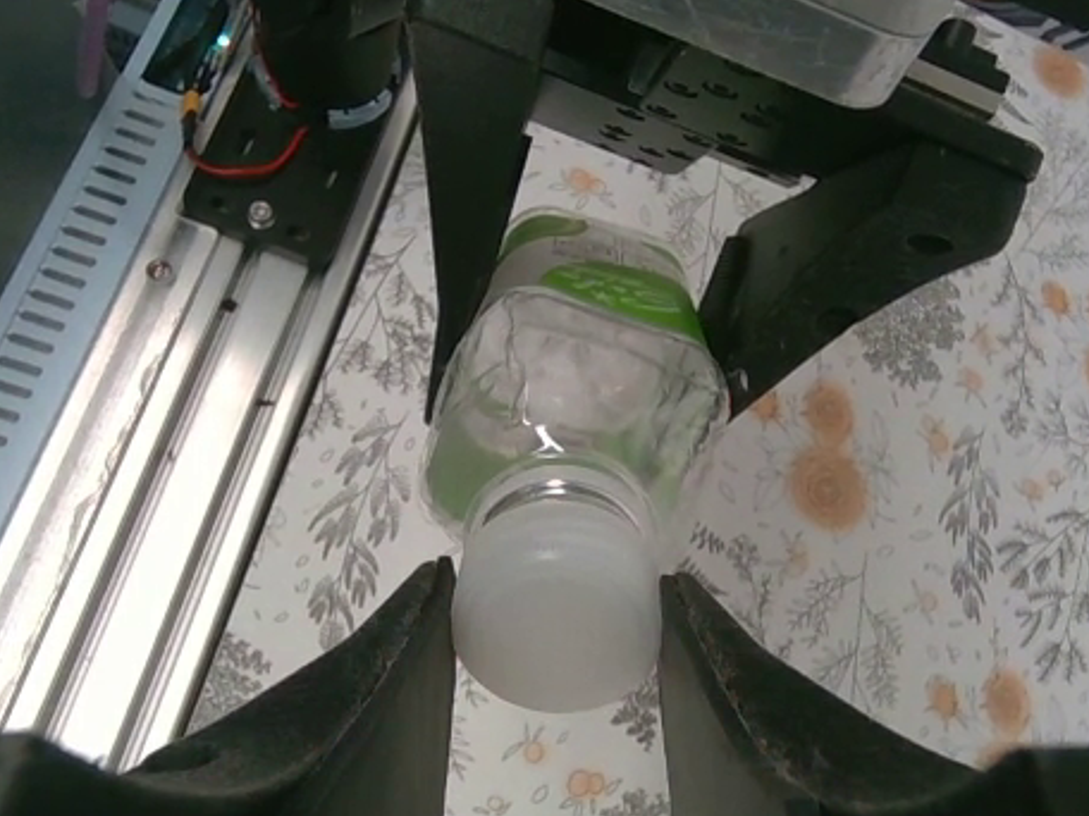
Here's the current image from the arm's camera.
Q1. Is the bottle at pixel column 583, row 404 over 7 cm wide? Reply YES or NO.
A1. NO.

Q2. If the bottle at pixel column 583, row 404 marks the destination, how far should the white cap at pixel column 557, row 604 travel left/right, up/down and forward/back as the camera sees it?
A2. Right 0.4 cm, up 3.2 cm and forward 4.1 cm.

